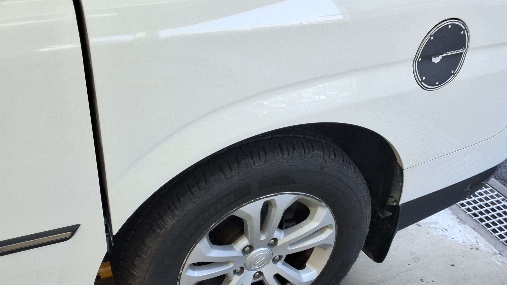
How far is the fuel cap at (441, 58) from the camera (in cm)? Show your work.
Edges: (458, 19), (424, 89)
Real span ≈ 18.3 cm
Span in pixels = √((458 − 424)² + (89 − 19)²) = 78 px
Focal length ≈ 500 px
Depth = focal length × real span / span in pixels = 500 × 18.3 / 78 = 117.3 cm
